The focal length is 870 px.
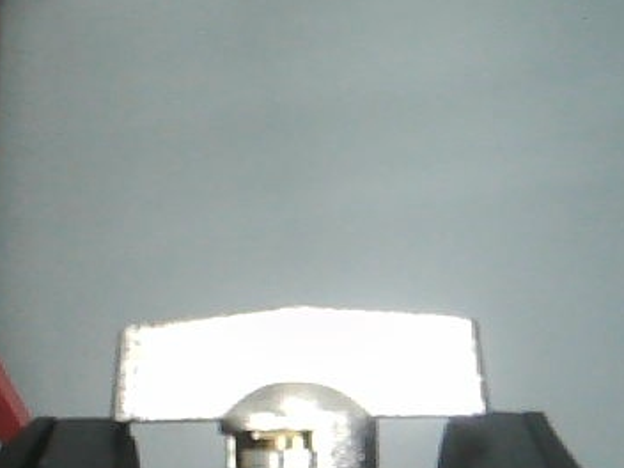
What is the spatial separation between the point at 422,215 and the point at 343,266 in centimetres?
18.8

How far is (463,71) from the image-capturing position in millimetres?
1835

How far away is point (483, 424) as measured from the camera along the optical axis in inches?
5.40

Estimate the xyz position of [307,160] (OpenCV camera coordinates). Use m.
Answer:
(-0.009, -0.142, 1.675)

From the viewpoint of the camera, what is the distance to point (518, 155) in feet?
5.524

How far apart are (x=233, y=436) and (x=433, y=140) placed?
1558 mm

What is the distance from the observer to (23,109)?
5.795ft

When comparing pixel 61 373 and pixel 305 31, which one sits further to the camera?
pixel 305 31

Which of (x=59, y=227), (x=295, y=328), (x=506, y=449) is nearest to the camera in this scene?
(x=506, y=449)

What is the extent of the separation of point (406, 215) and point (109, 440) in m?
1.470

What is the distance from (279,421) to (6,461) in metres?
0.078

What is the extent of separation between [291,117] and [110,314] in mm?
561

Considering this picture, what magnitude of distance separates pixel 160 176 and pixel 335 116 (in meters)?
0.375

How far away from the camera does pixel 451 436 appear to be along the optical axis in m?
0.137

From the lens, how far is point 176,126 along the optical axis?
1.734 meters

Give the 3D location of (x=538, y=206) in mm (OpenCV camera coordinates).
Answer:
(408, -50, 1601)

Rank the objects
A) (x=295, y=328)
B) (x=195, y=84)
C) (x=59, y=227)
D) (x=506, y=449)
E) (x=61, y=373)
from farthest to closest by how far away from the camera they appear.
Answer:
(x=195, y=84) → (x=59, y=227) → (x=61, y=373) → (x=295, y=328) → (x=506, y=449)

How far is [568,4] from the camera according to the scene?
1977 mm

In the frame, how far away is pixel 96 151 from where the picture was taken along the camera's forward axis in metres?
1.690

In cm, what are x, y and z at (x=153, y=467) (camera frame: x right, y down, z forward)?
(-22.0, 32.3, 120.6)

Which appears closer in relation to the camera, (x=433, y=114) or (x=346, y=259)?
(x=346, y=259)

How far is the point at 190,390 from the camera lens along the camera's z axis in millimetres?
188

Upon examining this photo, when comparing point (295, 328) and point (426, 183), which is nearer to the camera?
point (295, 328)
